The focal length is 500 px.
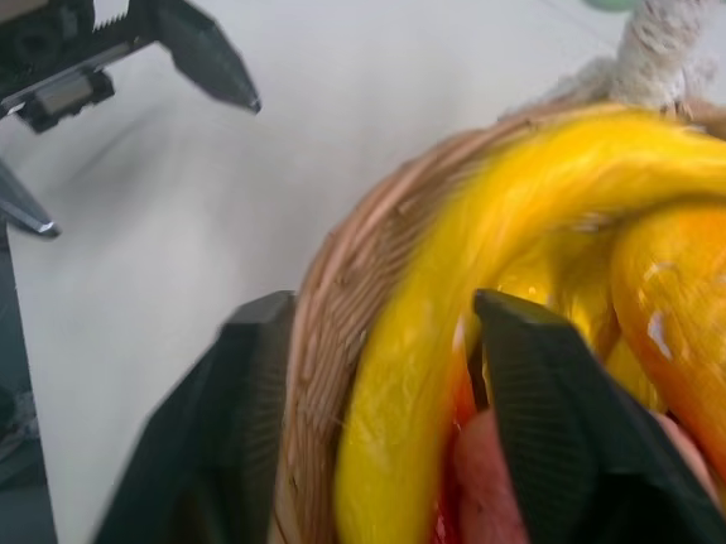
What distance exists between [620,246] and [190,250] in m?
0.21

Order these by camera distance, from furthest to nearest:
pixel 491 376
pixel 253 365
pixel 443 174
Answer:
pixel 443 174
pixel 491 376
pixel 253 365

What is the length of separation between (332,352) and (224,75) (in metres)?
0.12

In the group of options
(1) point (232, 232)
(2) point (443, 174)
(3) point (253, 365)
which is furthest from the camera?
(1) point (232, 232)

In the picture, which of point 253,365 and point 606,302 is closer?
point 253,365

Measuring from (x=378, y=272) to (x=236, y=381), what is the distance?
84mm

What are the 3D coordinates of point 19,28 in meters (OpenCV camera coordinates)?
(-0.122, -0.087, 0.170)

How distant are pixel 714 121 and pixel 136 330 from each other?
10.33 inches

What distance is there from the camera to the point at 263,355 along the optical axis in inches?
2.95

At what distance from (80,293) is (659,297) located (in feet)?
0.89

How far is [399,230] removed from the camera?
0.488 ft

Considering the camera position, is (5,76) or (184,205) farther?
(184,205)

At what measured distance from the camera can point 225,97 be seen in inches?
7.78

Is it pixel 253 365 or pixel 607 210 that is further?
pixel 607 210

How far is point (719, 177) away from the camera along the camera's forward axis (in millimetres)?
144

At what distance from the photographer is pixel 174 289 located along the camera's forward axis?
26.2 centimetres

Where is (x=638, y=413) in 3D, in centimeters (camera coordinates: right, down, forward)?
(3.6, 1.9, 6.6)

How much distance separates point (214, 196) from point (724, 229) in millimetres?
245

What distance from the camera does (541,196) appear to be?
14.0 centimetres

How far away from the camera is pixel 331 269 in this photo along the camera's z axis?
145 millimetres

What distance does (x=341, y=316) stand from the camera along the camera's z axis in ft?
0.47

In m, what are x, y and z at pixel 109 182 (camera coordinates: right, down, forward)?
(-0.161, -0.057, 0.309)

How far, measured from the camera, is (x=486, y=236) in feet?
0.44
